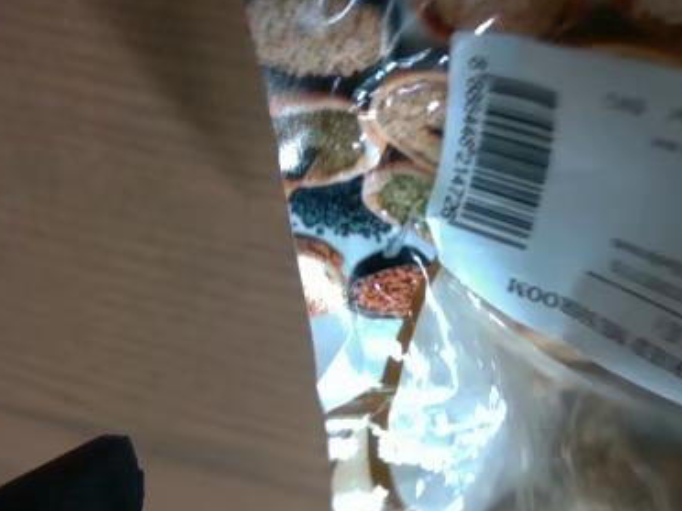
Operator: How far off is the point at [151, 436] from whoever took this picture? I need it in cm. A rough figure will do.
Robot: approximately 20 centimeters
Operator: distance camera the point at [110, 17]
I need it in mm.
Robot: approximately 126 millimeters
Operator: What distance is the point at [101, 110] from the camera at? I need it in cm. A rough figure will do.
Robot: approximately 14 centimeters
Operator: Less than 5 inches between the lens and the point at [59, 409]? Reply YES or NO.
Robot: NO
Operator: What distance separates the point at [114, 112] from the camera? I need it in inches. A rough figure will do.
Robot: approximately 5 inches
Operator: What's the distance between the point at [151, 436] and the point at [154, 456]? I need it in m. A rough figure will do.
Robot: approximately 0.01 meters
